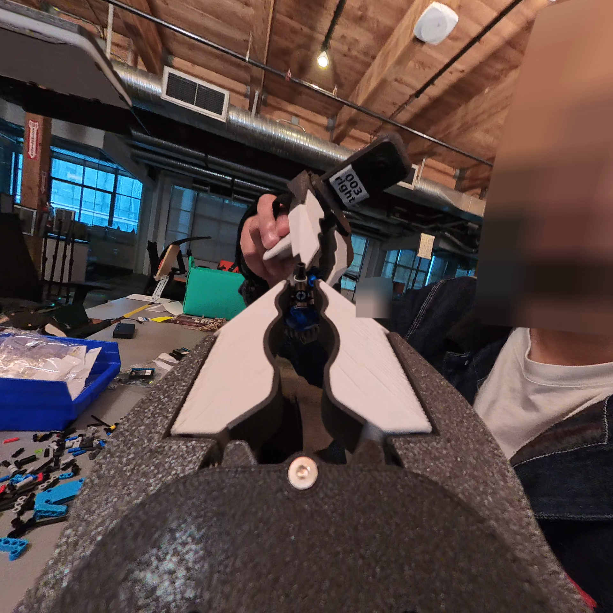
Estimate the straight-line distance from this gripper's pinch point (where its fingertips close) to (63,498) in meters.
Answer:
0.46

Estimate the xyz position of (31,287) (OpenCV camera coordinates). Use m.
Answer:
(-1.408, -0.097, 1.318)

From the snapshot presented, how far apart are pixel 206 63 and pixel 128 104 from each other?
12.783 ft

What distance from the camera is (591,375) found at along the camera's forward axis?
27.9 centimetres

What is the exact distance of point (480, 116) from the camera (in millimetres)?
2953

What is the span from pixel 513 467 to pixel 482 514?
12.55 inches

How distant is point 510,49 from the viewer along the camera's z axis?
2.36 m

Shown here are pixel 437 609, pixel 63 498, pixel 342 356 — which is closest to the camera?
pixel 437 609

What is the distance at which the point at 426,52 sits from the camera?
254.5cm

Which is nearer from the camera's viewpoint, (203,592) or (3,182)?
(203,592)

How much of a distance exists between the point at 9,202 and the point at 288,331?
4.41m

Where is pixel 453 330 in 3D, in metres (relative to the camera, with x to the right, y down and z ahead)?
(0.214, 0.035, 0.373)

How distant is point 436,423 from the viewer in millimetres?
65

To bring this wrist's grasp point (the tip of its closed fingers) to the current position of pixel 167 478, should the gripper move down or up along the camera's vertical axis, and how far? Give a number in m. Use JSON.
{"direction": "down", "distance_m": 0.050}

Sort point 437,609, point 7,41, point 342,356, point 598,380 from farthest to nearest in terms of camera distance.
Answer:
point 7,41 → point 598,380 → point 342,356 → point 437,609

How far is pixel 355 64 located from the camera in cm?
288.0

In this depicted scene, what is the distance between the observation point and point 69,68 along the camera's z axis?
50.7cm

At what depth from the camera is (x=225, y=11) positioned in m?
2.57

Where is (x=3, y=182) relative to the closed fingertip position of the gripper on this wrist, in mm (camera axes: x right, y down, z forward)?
(-4930, -2007, 4038)

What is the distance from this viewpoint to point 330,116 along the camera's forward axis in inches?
151.92

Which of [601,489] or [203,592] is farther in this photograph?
[601,489]

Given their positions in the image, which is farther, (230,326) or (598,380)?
(598,380)

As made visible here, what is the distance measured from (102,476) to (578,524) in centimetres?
35.4

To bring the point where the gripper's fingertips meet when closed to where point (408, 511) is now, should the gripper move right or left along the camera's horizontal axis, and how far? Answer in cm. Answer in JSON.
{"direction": "right", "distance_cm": 1.8}

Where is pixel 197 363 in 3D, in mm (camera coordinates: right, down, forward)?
(-34, 18, 81)

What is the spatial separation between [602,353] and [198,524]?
408mm

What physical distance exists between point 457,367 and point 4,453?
0.70m
